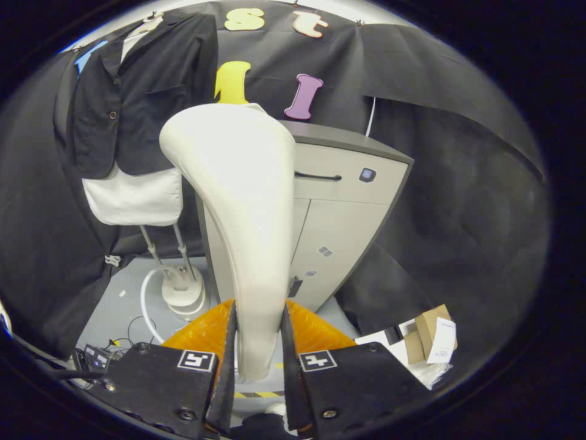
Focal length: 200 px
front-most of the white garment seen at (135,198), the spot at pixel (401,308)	the white garment seen at (135,198)
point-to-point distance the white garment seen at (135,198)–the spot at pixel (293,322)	52.4 centimeters
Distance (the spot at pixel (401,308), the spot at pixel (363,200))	79.6 centimeters
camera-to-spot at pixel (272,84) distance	71.0 centimeters
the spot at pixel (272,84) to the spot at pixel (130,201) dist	83.4 centimeters
